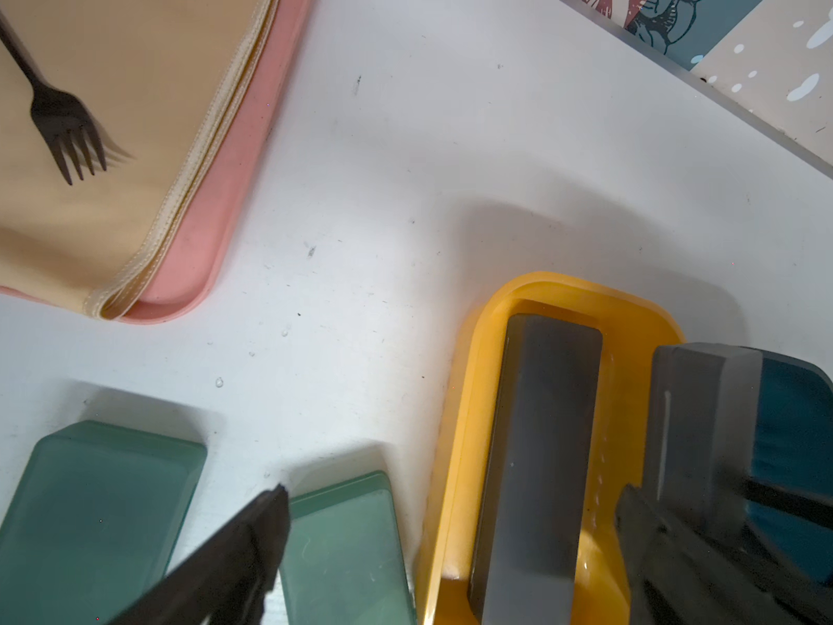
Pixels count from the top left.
Q: Panning which way, right or left, would be a mistake if you want the tan cloth at (x=155, y=61) centred in the shot?
A: right
Q: If you had to point to where the yellow tub at (x=634, y=313) is, would you point left or right of centre?
A: right
Q: Would nudging the camera leftward bring the black fork at (x=61, y=118) closer to the middle of the view?
A: yes
